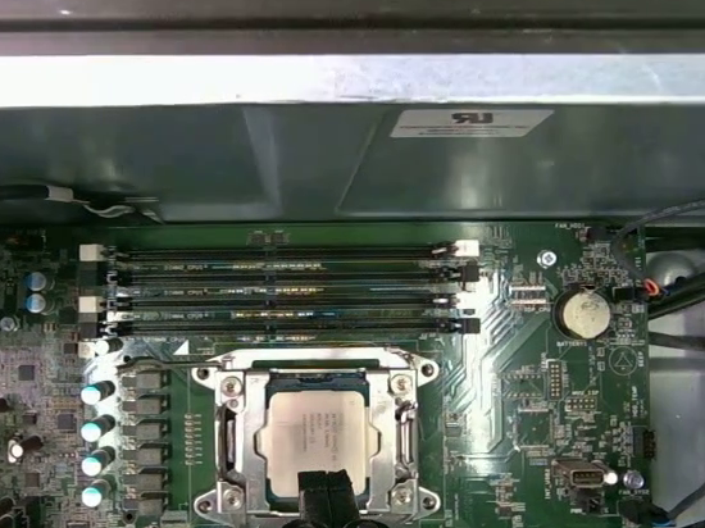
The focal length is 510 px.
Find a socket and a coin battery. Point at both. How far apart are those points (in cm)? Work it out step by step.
Socket: at (223, 429), depth ≈ 20.9 cm
Coin battery: at (582, 314), depth ≈ 21.0 cm
Offset across the image ≈ 15.6 cm
Depth offset = 21.0 - 20.9 = 0.1 cm
Distance = √(offset across the image² + depth offset²) = √(15.6² + 0.1²) = 15.6 cm
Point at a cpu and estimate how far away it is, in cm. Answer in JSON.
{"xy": [317, 429], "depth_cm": 20.5}
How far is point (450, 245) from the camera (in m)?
0.202
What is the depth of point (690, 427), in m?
0.229
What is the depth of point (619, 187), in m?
0.167
